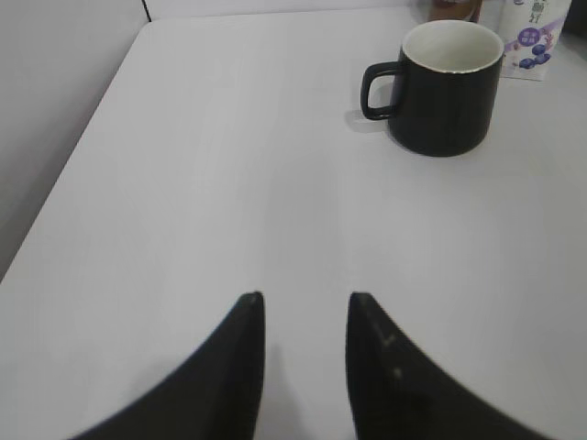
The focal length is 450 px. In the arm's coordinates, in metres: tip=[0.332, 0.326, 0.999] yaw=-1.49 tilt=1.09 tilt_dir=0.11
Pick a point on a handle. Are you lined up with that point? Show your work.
Handle: at (383, 69)
Going straight down, the gripper lands: below the picture
Gap right in the picture ≈ 0.065 m
Gap up in the picture ≈ 0.280 m
Picture right, in the arm's axes = (cos(yaw), sin(yaw)) = (cos(-1.49), sin(-1.49)) = (0.081, -0.997)
Picture up, in the arm's axes = (-sin(yaw), cos(yaw)) = (0.997, 0.081)
Move = gap right × picture right + gap up × picture up = 0.065 × (0.081, -0.997) + 0.280 × (0.997, 0.081) = (0.284, -0.042) m
New position = tip + move = (0.332, 0.326) + (0.284, -0.042) = (0.616, 0.284) m
Distance to move = √(0.284² + (-0.042)²) = 0.287 m
Lined up (within 0.02 m)? 0.287 ≥ 0.02, so no
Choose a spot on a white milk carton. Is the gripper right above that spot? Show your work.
White milk carton: at (530, 25)
Going straight down, the gripper lands: below the picture
Gap right in the picture ≈ 0.213 m
Gap up in the picture ≈ 0.358 m
Picture right, in the arm's axes = (cos(yaw), sin(yaw)) = (cos(-1.49), sin(-1.49)) = (0.081, -0.997)
Picture up, in the arm's axes = (-sin(yaw), cos(yaw)) = (0.997, 0.081)
Move = gap right × picture right + gap up × picture up = 0.213 × (0.081, -0.997) + 0.358 × (0.997, 0.081) = (0.374, -0.183) m
New position = tip + move = (0.332, 0.326) + (0.374, -0.183) = (0.706, 0.143) m
Distance to move = √(0.374² + (-0.183)²) = 0.416 m
Lined up (within 0.02 m)? 0.416 ≥ 0.02, so no
